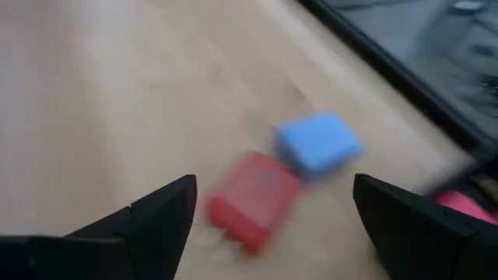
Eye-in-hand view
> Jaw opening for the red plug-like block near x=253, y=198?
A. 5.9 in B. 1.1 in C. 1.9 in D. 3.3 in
C.
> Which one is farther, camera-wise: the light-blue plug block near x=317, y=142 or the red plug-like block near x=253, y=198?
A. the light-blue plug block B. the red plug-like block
A.
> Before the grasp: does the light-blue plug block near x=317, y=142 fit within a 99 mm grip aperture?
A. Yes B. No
A.
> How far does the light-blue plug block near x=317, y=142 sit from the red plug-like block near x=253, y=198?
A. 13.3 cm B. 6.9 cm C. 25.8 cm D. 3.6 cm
B.
